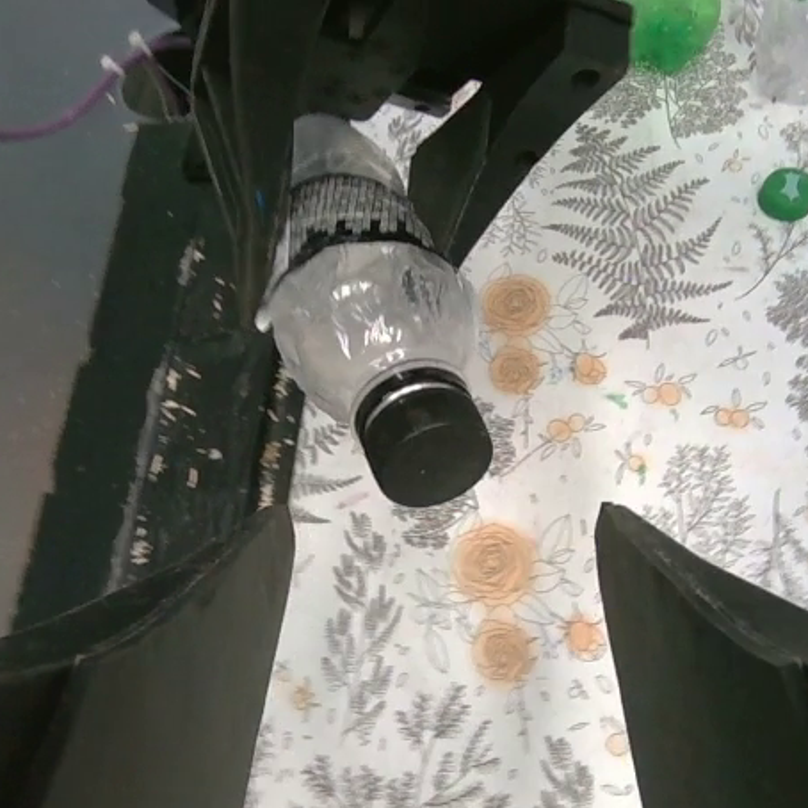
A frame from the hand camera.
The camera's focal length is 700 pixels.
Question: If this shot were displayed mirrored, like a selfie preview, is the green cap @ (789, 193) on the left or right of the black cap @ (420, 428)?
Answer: Left.

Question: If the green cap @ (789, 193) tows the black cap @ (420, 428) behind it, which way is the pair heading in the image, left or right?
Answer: Right.

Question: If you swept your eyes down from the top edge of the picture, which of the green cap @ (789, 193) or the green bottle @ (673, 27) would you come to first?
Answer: The green bottle.

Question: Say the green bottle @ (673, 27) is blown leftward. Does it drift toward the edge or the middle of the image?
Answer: The middle.

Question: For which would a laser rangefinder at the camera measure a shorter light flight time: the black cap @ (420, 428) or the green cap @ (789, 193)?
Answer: The black cap.

